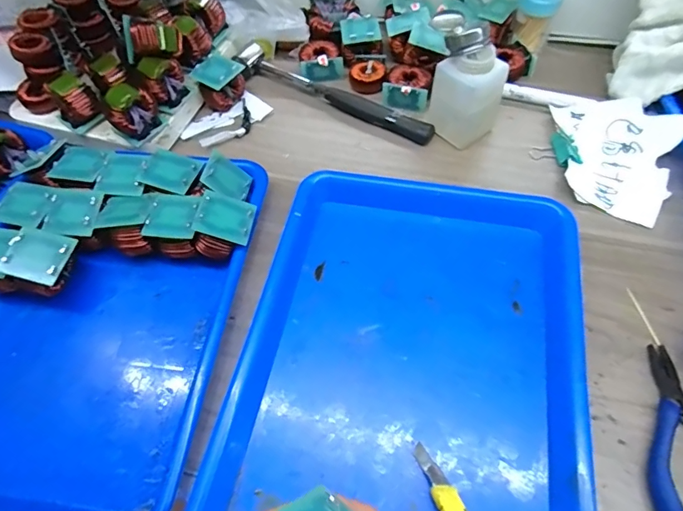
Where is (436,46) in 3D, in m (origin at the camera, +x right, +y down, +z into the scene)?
(0.109, -0.238, 0.505)

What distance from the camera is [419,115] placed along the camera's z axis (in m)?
0.51

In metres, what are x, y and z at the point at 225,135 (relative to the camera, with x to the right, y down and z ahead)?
(-0.131, -0.136, 0.501)

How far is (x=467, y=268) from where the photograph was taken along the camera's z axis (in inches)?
15.56

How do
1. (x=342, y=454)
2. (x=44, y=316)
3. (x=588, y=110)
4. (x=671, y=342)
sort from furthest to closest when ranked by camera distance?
(x=588, y=110)
(x=44, y=316)
(x=671, y=342)
(x=342, y=454)

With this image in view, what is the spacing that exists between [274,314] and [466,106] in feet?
0.92

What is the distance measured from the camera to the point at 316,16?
567mm

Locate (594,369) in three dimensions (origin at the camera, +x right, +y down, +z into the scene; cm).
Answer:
(19.8, 8.9, 34.5)

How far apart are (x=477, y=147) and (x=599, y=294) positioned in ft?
0.65

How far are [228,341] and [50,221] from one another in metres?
0.20

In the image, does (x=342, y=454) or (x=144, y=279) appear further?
(x=144, y=279)

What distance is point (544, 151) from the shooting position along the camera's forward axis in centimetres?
47.4

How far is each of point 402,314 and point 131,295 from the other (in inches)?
9.71

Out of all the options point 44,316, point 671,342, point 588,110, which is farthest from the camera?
point 588,110

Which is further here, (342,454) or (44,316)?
(44,316)

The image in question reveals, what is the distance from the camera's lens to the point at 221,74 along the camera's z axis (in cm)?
49.7

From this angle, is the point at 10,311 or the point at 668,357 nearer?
the point at 668,357

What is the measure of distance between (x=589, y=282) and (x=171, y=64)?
0.47 m

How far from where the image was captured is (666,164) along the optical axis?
435mm

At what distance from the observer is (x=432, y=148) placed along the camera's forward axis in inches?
19.19

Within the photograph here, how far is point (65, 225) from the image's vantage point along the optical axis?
0.40 meters

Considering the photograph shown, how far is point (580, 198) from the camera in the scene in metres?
0.43

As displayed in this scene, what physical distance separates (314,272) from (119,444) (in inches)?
8.01
